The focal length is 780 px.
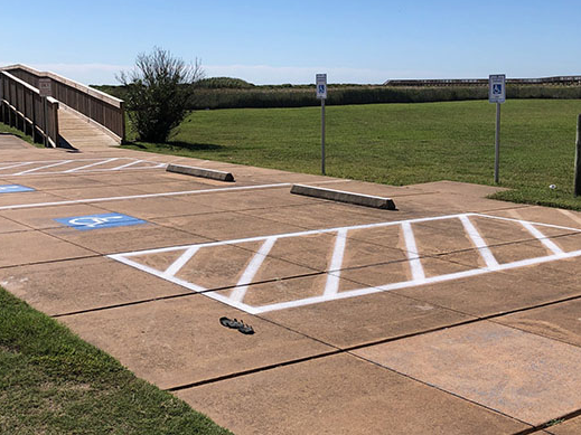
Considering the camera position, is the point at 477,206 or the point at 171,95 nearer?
the point at 477,206

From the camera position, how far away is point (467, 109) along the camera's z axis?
50268 mm

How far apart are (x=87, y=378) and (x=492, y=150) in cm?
2072

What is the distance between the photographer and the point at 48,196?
12837 mm

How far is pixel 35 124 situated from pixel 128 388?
77.5 feet

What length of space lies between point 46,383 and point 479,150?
2070 cm

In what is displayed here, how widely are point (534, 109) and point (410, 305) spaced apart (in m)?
46.1

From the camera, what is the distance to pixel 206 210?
38.3ft

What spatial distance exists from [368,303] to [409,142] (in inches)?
809

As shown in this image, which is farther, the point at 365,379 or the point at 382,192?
the point at 382,192

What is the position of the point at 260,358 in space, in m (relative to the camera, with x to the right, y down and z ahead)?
(-0.21, 0.95, 5.34)

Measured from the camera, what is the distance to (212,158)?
21.5 m

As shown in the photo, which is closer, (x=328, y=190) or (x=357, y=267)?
(x=357, y=267)

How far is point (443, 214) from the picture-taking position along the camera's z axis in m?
11.8

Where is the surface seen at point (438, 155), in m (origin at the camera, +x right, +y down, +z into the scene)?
(4.11, -1.73, 22.04)

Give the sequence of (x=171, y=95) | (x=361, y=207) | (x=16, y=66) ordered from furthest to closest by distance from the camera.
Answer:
(x=16, y=66) → (x=171, y=95) → (x=361, y=207)

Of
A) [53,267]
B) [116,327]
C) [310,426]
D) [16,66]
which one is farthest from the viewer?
[16,66]

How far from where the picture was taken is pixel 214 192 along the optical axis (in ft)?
45.2

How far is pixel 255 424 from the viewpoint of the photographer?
14.1 ft

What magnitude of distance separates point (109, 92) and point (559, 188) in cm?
3699

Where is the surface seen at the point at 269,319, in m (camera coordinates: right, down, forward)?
(-0.17, 0.80, 6.23)

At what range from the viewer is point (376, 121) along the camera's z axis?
1534 inches

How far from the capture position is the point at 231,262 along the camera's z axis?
26.9 feet
